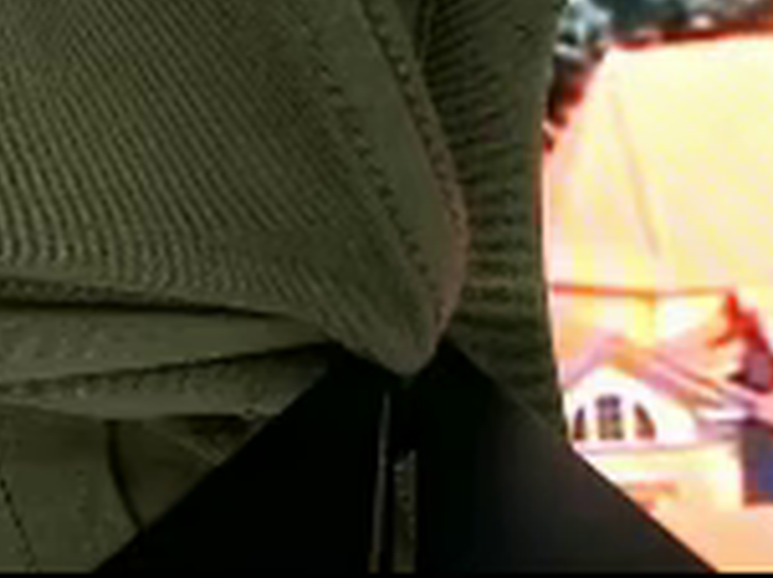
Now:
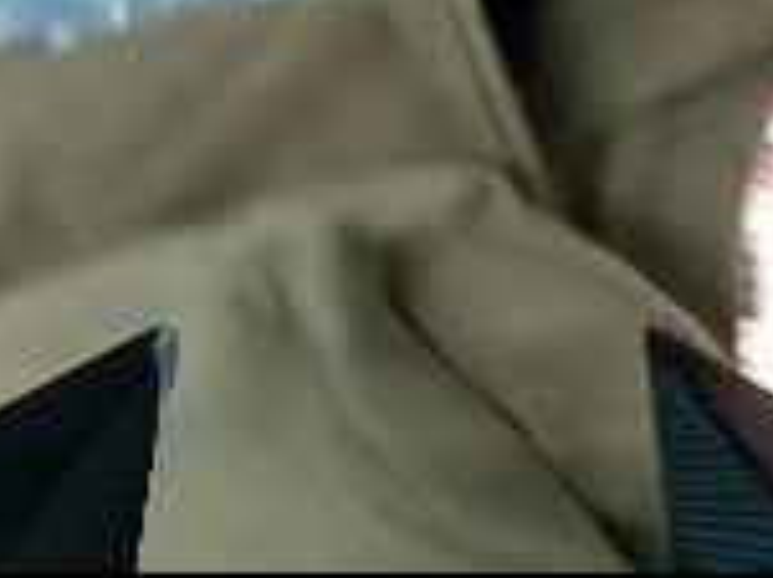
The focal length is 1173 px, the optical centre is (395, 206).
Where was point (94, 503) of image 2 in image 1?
on the gripper
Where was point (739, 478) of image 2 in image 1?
on the gripper
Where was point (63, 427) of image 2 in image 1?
on the gripper
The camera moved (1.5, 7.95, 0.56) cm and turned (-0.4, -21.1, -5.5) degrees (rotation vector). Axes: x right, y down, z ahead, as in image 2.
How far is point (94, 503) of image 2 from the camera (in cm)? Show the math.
Same point in image 1: it moves with the camera, so can't triangulate
Depth by eye ~ 16.4 cm
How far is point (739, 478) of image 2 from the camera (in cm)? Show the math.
Same point in image 1: it moves with the camera, so can't triangulate
Depth by eye ~ 15.7 cm
